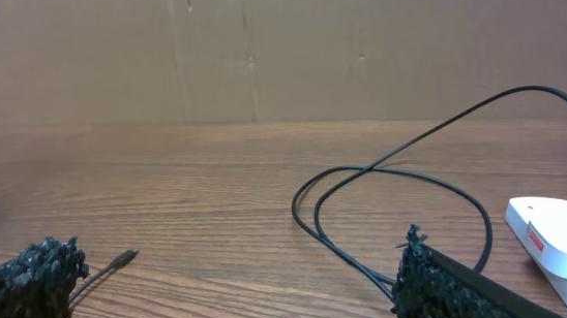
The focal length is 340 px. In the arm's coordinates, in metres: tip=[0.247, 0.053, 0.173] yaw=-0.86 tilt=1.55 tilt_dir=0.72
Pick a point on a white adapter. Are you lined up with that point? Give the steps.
White adapter: pixel (536, 231)
Spot straight below the gripper: below the image
Gap right in the image ~ 0.228 m
Gap up in the image ~ 0.145 m
Image right, in the arm's axes = (cos(yaw), sin(yaw)) = (cos(-0.86), sin(-0.86)) = (0.652, -0.758)
Image up, in the arm's axes = (-sin(yaw), cos(yaw)) = (0.758, 0.652)
Move = gap right * image right + gap up * image up = 0.228 * (0.652, -0.758) + 0.145 * (0.758, 0.652) = (0.259, -0.078) m
New position = tip + move = (0.247, 0.053) + (0.259, -0.078) = (0.506, -0.025) m
Distance to move = sqrt(0.259**2 + (-0.078)**2) = 0.270 m
Lined up (within 0.02 m)? 0.270 >= 0.02, so no
